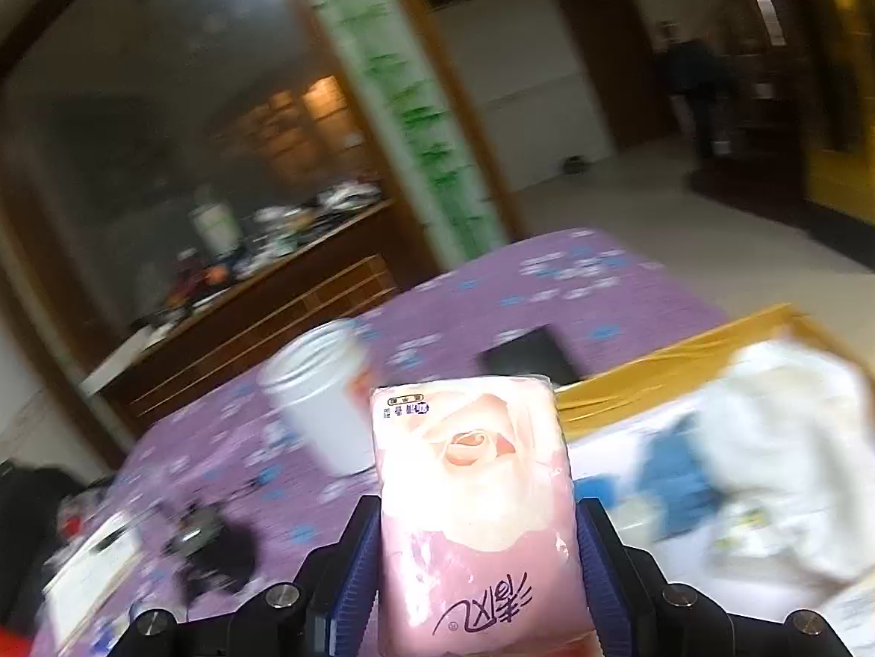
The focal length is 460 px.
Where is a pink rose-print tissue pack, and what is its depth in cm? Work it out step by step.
Pixel: (478, 513)
Edge pixels: (381, 530), (573, 503)
Size in pixels = sqrt((573 - 381)**2 + (530 - 503)**2) = 194 px
Real size ~ 4.7 cm
Distance = focal length * real size / size in pixels = 460 * 4.7 / 194 = 11.1 cm
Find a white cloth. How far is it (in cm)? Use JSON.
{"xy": [782, 433], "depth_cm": 15.4}
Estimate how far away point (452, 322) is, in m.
0.537
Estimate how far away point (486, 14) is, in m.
3.279
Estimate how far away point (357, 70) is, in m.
1.009
